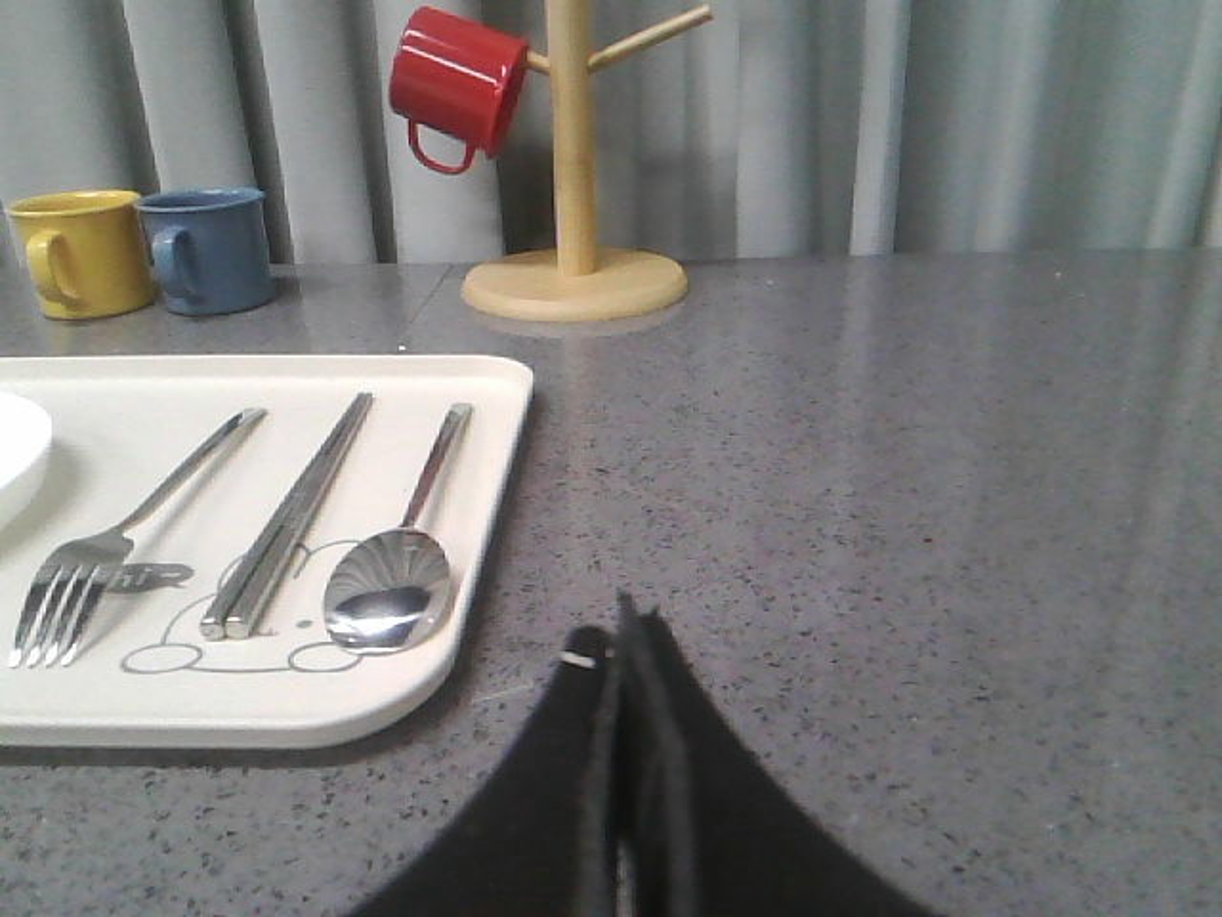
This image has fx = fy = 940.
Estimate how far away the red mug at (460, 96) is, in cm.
54.5
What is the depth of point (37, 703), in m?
0.252
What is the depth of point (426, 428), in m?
0.414
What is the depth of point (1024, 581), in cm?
29.6
